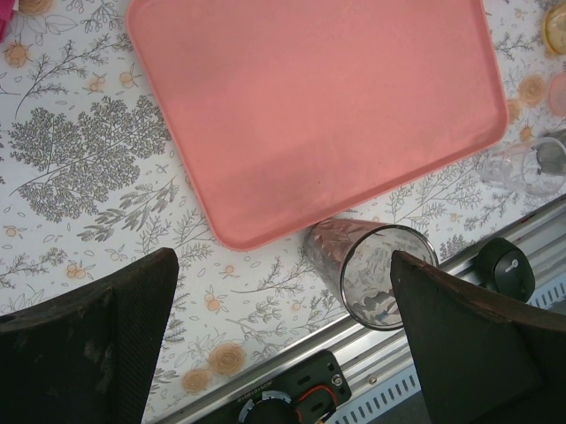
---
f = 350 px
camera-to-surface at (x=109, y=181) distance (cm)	33.9
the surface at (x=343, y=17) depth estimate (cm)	36.9
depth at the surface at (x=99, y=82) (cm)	32.7
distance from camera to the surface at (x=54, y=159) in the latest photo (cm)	32.6
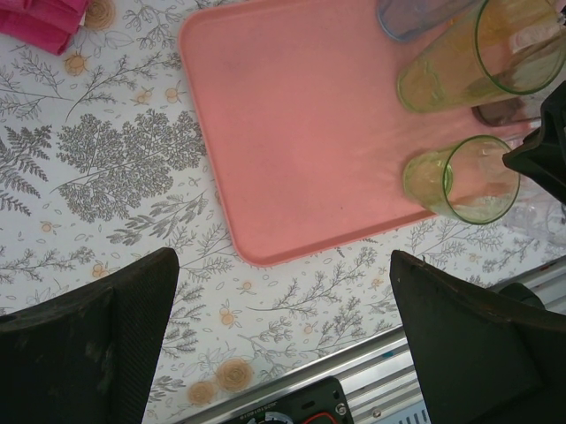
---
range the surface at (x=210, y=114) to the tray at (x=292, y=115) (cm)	8.7
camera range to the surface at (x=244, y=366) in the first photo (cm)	39.1
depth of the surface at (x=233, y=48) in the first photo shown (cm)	34.8
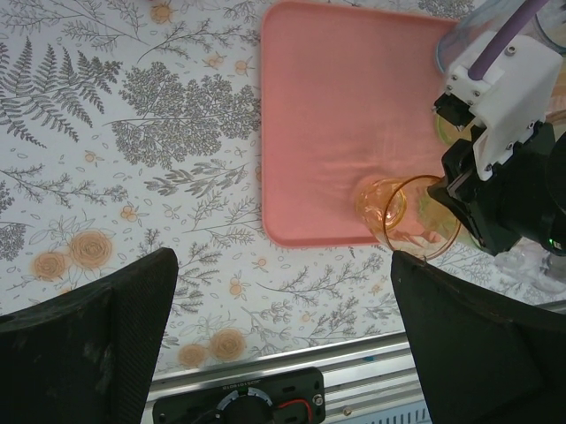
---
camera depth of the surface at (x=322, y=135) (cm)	39.7
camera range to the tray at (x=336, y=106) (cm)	39.8
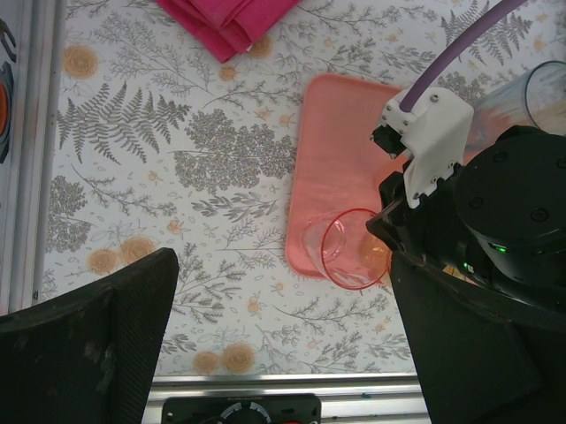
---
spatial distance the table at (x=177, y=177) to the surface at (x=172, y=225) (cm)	6.0
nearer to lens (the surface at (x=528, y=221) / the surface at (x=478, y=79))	surface at (x=528, y=221)
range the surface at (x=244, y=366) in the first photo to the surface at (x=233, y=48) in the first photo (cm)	34.3
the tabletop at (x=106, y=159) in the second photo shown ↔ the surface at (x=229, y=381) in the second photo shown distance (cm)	27.4
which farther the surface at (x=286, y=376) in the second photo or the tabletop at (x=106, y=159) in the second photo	surface at (x=286, y=376) in the second photo
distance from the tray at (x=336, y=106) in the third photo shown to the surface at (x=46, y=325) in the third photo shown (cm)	37.7
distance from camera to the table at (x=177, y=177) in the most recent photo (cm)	42.8
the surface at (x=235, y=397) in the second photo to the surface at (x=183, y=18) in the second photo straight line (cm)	41.3
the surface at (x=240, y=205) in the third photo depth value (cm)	38.6
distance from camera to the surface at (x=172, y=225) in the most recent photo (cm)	42.6
